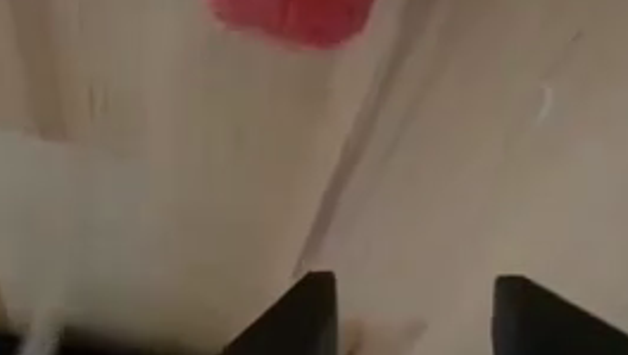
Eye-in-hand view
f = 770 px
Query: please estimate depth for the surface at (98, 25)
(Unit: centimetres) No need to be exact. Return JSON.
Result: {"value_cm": 16}
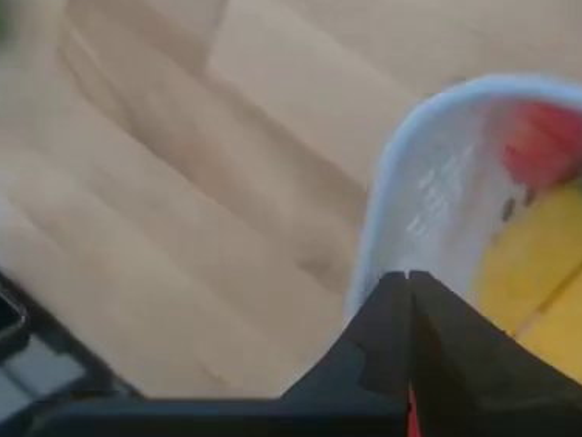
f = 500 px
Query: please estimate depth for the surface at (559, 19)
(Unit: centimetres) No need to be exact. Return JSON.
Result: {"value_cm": 14}
